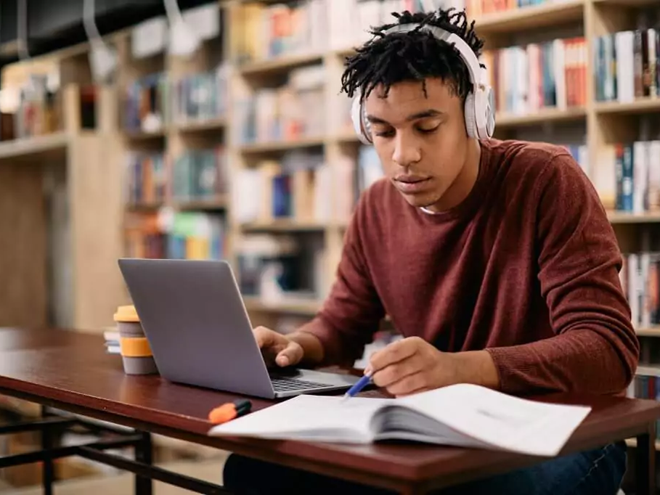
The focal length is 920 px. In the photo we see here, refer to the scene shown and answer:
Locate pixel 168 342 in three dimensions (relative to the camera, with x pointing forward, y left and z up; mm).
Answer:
(1482, 262, -155)

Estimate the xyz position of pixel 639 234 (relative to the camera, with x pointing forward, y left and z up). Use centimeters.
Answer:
(313, -106, 4)

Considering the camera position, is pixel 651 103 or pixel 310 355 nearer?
pixel 310 355

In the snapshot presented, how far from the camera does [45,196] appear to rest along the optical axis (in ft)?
20.4

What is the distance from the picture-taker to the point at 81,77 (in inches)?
212

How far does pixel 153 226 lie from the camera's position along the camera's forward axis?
16.1ft

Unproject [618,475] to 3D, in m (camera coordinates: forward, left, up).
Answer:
(1.41, -0.44, -0.35)

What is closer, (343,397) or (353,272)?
(343,397)

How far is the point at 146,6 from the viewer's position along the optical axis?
12.5 feet

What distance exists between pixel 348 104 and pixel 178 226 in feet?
4.40

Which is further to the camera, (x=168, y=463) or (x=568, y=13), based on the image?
(x=168, y=463)

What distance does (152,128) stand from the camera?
473 centimetres

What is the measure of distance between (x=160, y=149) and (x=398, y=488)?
14.5 feet

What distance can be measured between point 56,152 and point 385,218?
3926 millimetres

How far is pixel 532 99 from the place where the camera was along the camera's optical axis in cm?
314

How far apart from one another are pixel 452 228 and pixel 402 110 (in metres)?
0.28

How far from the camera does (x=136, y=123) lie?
4846 millimetres

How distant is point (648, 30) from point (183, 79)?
244 centimetres

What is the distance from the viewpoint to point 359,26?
3.62 m

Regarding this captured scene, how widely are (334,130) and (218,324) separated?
2.52 m

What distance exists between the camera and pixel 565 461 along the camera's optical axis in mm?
1309

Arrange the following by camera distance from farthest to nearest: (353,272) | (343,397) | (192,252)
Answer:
(192,252)
(353,272)
(343,397)

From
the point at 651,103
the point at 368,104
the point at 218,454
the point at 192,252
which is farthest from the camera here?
the point at 192,252
